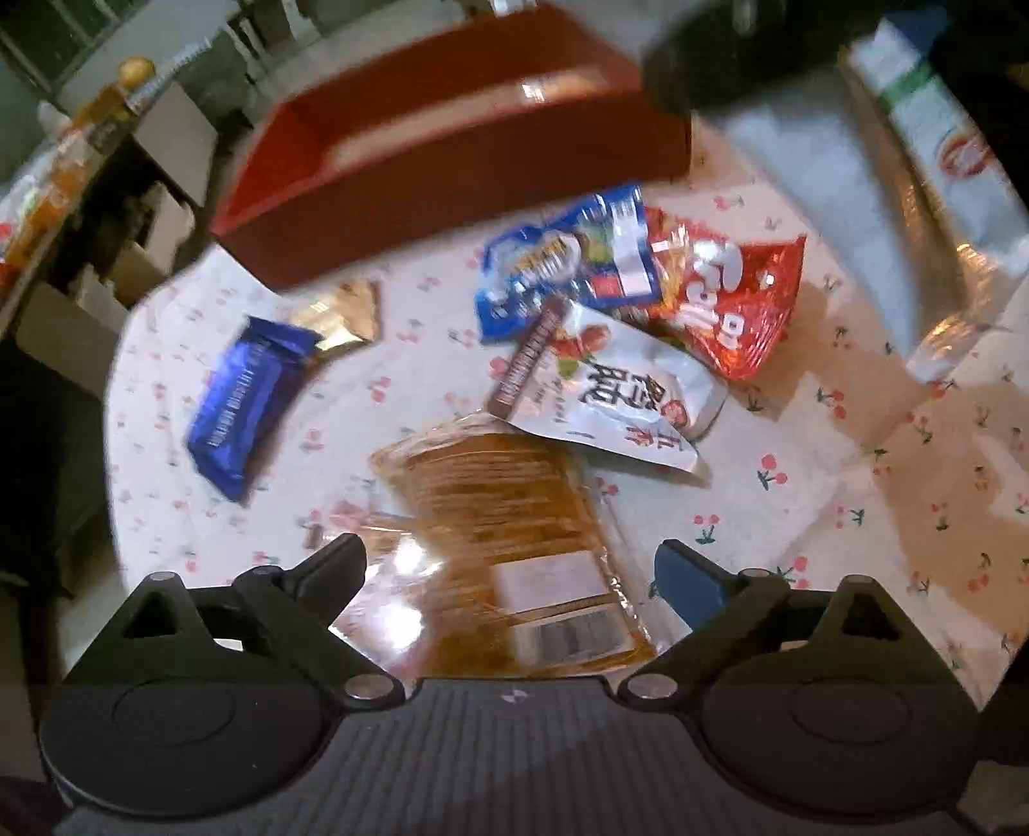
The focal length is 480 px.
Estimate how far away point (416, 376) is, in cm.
23.3
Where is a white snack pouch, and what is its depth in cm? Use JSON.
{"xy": [587, 379], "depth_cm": 18.7}
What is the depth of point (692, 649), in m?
0.067
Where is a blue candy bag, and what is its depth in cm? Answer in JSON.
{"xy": [591, 256], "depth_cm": 20.8}
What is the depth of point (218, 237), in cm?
23.9
